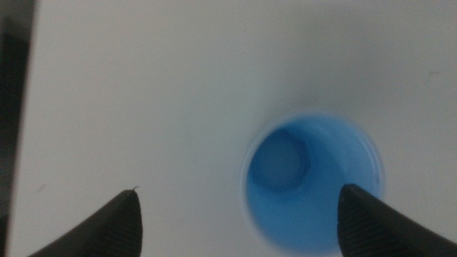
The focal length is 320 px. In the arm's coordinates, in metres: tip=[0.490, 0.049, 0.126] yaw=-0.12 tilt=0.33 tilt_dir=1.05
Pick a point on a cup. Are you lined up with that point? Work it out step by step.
Cup: at (313, 181)
Going straight down, the gripper lands at: (213, 161)
Error right in the image ~ 0.073 m
Error up in the image ~ -0.017 m
Image right, in the arm's axes = (cos(yaw), sin(yaw)) = (cos(-0.12), sin(-0.12)) = (0.993, -0.120)
Image up, in the arm's axes = (-sin(yaw), cos(yaw)) = (0.120, 0.993)
Move = error right * image right + error up * image up = 0.073 * (0.993, -0.120) + (-0.017) * (0.120, 0.993) = (0.070, -0.026) m
Goal = tip + move = (0.490, 0.049) + (0.070, -0.026) = (0.560, 0.023) m
Distance to move = sqrt(0.070**2 + (-0.026)**2) = 0.075 m
Lined up (within 0.02 m)? 0.075 >= 0.02, so no
